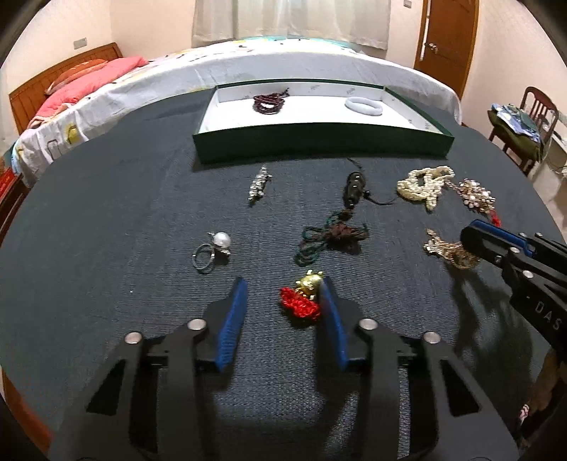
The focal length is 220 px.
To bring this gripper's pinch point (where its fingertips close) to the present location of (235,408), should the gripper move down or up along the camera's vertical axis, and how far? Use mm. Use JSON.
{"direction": "down", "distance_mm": 57}

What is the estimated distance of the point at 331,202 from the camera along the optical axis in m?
0.172

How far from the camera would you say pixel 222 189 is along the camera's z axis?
18.2 cm

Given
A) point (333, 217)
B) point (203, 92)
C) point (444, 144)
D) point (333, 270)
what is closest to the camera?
point (333, 270)

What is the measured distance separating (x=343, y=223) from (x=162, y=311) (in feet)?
0.432

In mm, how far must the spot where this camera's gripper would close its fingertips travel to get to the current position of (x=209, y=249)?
56

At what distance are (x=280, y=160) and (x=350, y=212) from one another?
0.091 meters

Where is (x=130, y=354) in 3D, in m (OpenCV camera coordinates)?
(-0.054, 0.044, 0.053)

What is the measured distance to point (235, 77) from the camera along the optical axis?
458mm

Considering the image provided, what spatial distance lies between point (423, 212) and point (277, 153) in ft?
0.499

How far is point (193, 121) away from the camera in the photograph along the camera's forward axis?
28.8 centimetres

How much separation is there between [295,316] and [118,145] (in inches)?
14.17

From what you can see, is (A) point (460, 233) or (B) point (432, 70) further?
(B) point (432, 70)

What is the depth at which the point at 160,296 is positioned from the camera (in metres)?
0.120

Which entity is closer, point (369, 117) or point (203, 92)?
point (369, 117)

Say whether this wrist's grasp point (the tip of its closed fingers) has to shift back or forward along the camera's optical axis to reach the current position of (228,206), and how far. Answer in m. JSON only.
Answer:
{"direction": "forward", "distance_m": 0.038}

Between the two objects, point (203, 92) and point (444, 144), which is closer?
point (444, 144)

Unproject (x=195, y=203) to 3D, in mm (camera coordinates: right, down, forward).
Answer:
(-74, -21, 171)

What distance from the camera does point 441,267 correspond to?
0.436ft

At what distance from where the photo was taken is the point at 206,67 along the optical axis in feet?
1.432

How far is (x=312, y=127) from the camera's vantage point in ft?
0.627

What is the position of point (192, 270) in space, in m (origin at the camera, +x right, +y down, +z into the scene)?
(-0.060, 0.027, 0.133)

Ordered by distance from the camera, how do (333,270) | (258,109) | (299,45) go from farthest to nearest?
(299,45) → (258,109) → (333,270)

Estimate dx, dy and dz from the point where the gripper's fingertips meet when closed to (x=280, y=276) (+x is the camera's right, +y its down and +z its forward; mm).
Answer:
(-2, -6, 1)

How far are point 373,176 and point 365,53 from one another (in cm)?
202.9

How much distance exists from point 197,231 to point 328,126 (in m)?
0.152

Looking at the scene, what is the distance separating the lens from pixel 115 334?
9.8 cm
